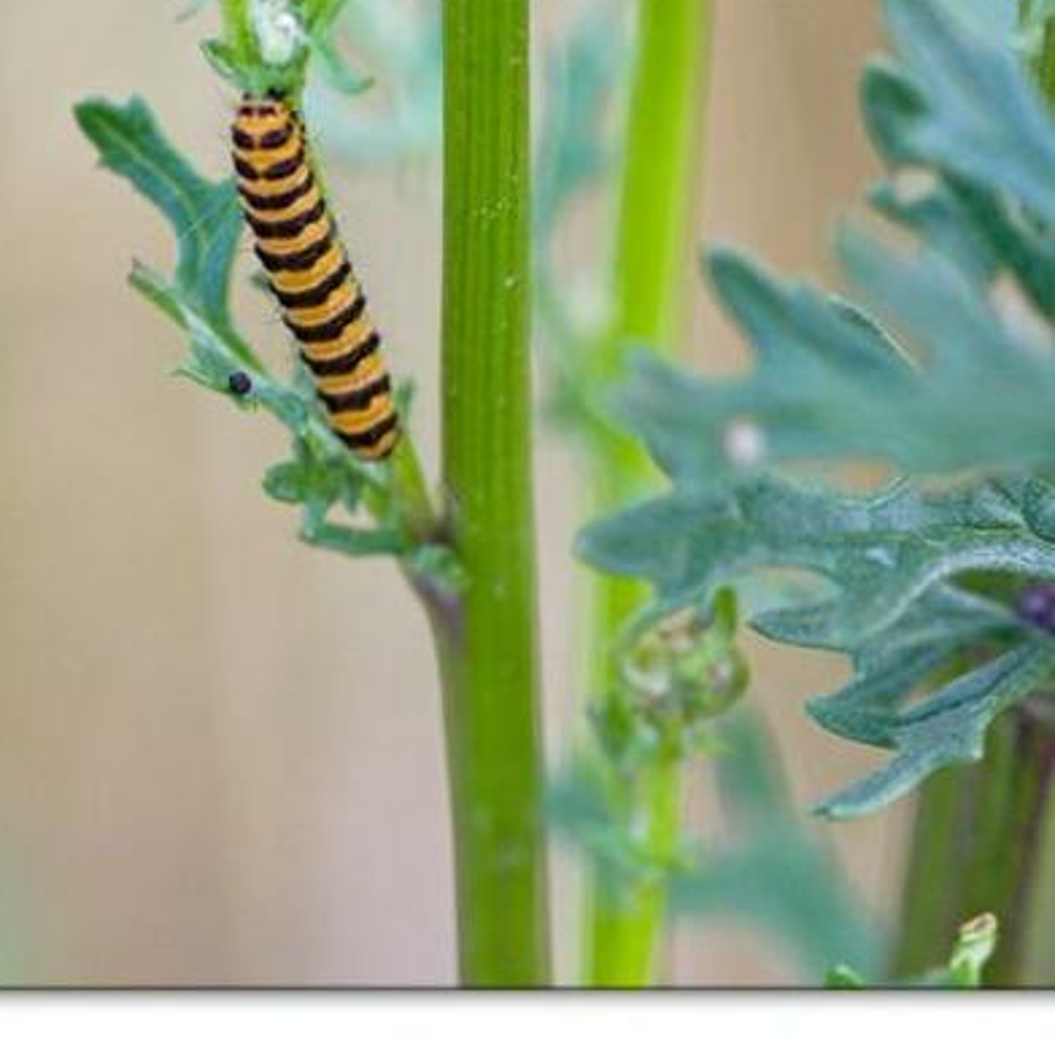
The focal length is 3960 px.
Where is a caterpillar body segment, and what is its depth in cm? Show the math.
Pixel: (311, 276)
Opposite edges: (249, 95), (379, 460)
Apparent size = √((379 - 249)² + (460 - 95)²) = 387 px
Physical size ≈ 2.3 cm
Distance from the camera = focal length × physical size / apparent size = 3960 × 2.3 / 387 = 23.5 cm
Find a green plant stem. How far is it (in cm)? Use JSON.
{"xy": [492, 330], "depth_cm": 24.4}
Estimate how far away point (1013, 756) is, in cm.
25.6
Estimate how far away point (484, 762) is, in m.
0.254
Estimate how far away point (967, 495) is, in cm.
23.1
